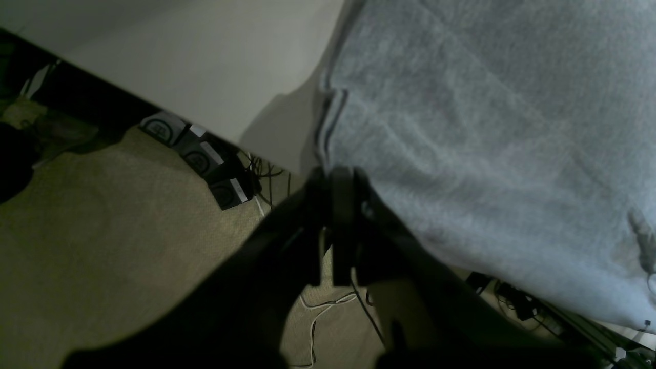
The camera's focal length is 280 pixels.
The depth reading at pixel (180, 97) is 14 cm.
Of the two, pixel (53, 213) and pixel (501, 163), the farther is pixel (53, 213).
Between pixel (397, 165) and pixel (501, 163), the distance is 8 cm.
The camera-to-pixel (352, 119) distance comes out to 14 cm.
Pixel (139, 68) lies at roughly 13 cm from the camera.
